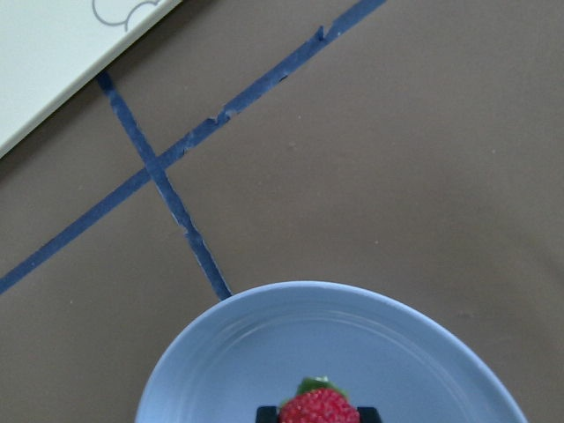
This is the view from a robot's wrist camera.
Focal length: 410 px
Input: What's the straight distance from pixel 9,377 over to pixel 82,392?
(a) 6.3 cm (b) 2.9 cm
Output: (a)
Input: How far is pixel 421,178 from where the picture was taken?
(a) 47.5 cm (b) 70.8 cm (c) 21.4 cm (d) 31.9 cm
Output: (c)
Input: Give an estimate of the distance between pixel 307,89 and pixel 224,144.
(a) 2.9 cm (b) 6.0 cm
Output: (b)
